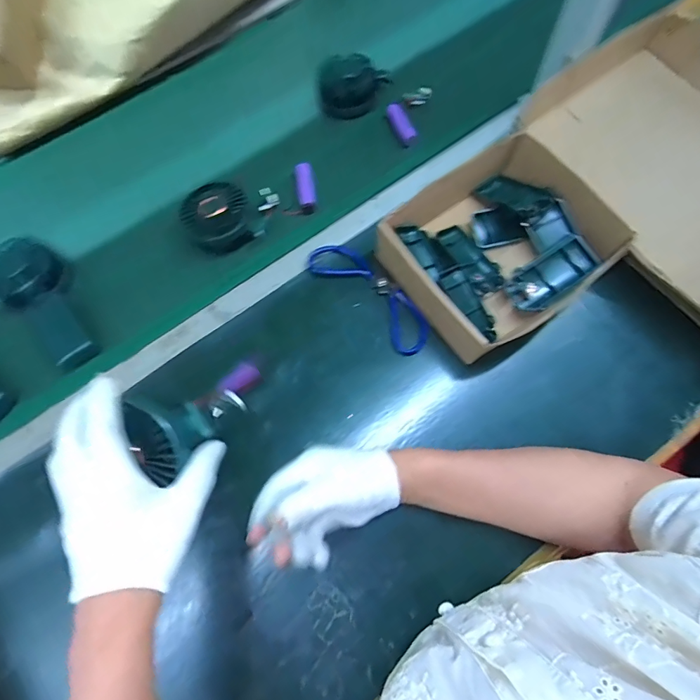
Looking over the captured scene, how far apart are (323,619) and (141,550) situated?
0.195 m

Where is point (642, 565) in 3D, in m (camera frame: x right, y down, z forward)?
(0.188, 0.139, 0.272)

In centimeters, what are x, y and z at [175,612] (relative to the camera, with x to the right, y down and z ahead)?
(-16.6, 25.0, 40.1)

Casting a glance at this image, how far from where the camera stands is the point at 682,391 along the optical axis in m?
0.452

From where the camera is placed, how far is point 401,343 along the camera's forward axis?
46.9 cm

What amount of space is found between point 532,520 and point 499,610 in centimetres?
10.2

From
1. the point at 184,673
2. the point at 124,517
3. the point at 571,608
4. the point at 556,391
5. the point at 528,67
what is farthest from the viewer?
the point at 528,67

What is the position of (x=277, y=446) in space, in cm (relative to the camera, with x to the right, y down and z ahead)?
(-7.7, 10.3, 45.1)

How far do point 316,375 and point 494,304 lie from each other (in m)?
0.214

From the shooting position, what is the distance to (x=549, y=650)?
241 mm

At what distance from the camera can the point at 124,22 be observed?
1.955 ft

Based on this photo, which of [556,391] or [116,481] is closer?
[116,481]

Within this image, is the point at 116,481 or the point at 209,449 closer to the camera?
the point at 116,481

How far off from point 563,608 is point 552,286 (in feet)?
1.042

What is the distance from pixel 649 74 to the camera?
0.621 m

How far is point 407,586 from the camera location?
405 mm

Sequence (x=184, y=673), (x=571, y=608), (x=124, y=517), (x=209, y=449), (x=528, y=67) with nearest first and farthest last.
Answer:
(x=571, y=608), (x=124, y=517), (x=209, y=449), (x=184, y=673), (x=528, y=67)

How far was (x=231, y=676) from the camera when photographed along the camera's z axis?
1.261 ft

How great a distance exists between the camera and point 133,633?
0.907ft

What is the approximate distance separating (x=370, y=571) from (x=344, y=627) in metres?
0.055

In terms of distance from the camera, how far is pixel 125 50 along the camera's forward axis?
1.982 ft

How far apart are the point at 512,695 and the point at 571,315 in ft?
1.169

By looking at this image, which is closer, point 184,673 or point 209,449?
point 209,449
